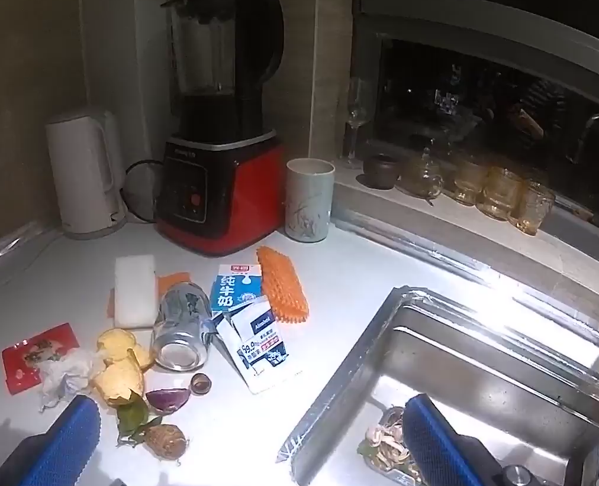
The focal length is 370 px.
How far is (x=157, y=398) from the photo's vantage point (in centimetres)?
33.6

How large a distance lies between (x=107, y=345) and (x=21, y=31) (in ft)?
2.139

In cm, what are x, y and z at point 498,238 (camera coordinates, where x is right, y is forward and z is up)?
(36.0, 59.3, 2.0)

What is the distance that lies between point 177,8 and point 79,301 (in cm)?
50.8

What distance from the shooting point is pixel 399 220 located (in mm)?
676

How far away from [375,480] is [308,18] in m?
0.797

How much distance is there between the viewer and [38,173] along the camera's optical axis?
633mm

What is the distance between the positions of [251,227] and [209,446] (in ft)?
1.301

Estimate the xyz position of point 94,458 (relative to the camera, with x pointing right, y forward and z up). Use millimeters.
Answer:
(-210, 286, -220)

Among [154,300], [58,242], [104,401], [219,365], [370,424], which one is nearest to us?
[104,401]

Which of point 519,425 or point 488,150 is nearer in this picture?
point 519,425

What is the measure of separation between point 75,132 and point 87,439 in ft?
2.063

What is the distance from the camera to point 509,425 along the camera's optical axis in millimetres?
542

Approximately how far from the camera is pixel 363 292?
57.1 cm

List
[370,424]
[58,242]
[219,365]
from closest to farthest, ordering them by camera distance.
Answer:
[219,365], [370,424], [58,242]

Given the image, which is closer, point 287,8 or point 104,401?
point 104,401

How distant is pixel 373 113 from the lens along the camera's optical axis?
0.755 metres

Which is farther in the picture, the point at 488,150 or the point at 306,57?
the point at 488,150

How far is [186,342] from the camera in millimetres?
380

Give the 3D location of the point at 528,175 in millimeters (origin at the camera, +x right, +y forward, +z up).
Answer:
(482, 649, 157)

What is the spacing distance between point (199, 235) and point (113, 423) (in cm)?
34.9

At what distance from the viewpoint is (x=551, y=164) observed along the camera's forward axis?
629 mm

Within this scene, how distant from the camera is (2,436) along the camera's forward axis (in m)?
0.274
